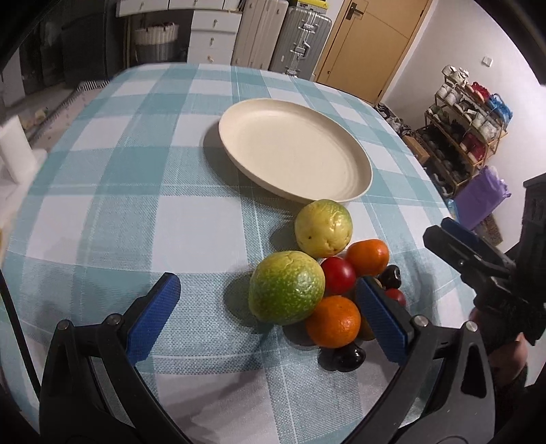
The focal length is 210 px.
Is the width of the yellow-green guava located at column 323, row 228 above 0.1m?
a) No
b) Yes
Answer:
a
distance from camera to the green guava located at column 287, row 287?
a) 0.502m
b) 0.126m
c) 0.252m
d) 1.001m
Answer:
b
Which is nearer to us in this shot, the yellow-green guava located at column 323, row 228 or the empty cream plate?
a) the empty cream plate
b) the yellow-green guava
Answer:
b
